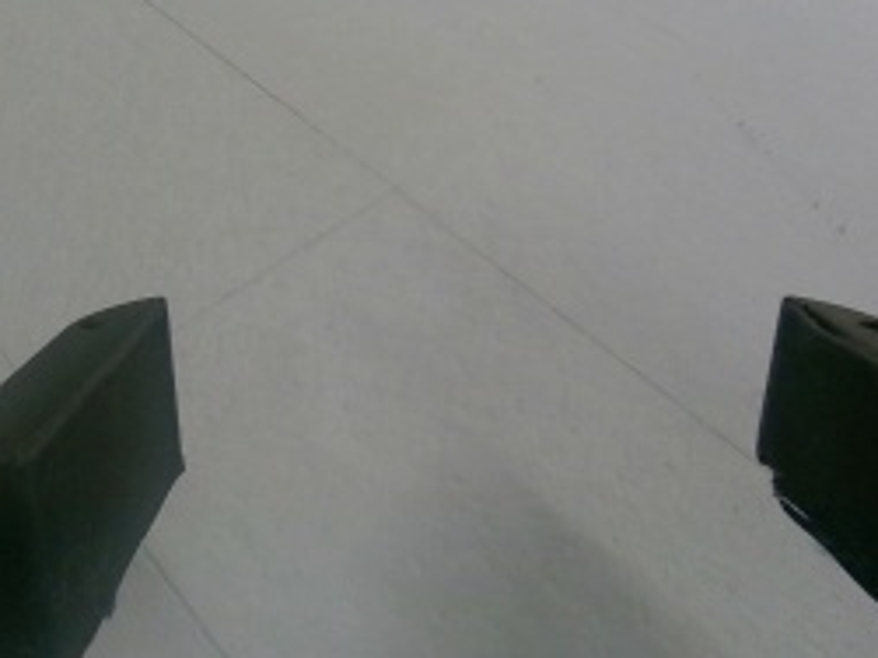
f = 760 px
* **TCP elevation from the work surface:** 41 millimetres
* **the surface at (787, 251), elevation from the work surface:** 0 millimetres
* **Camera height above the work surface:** 134 millimetres
